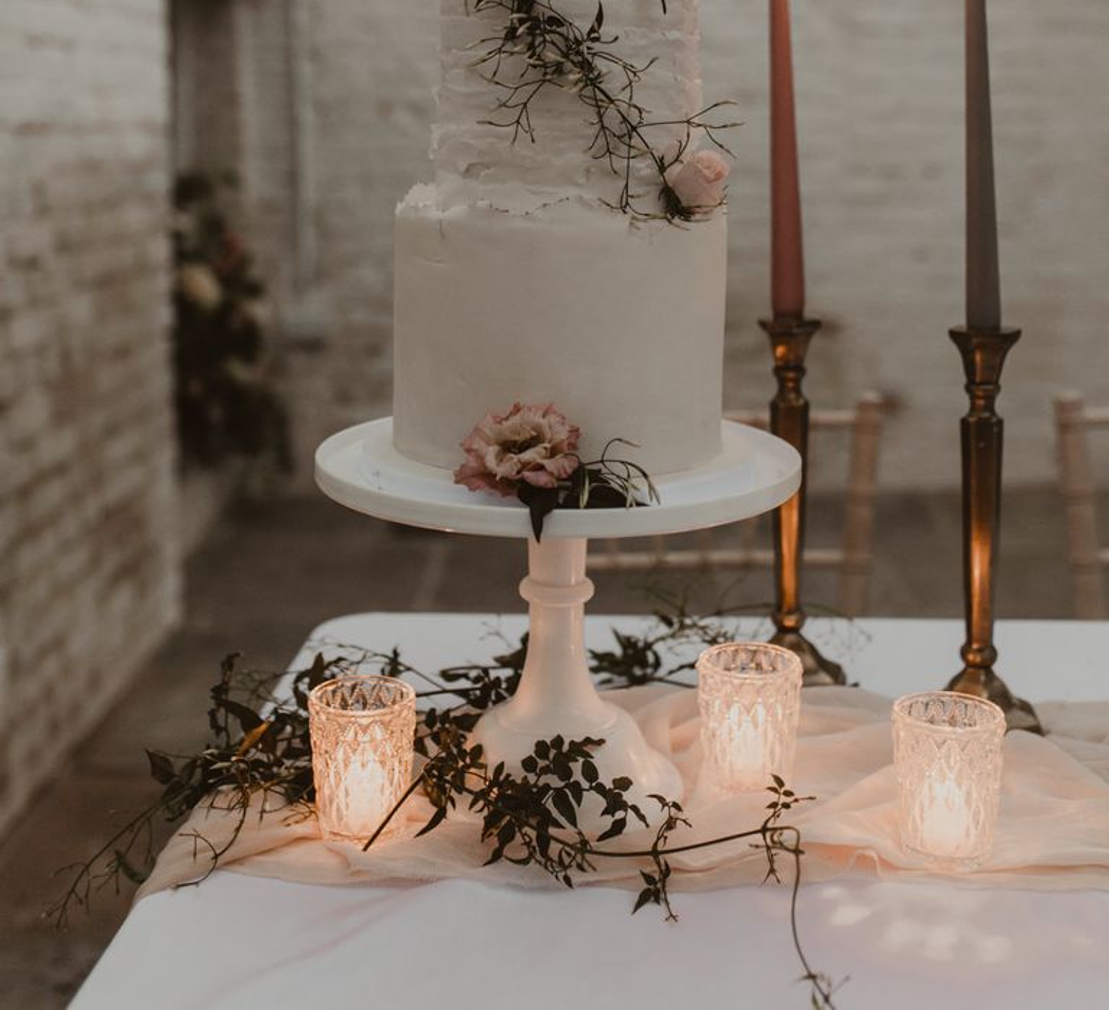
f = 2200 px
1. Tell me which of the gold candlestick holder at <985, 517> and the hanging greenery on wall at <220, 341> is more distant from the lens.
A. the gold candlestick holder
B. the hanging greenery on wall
B
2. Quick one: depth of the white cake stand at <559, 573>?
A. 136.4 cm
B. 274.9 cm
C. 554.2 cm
A
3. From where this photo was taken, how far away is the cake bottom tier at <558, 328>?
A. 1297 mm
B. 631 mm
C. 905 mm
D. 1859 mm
A
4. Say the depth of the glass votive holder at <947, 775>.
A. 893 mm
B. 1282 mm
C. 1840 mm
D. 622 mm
B
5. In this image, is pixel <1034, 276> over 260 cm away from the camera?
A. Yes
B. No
A
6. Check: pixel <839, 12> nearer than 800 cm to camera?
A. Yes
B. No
A
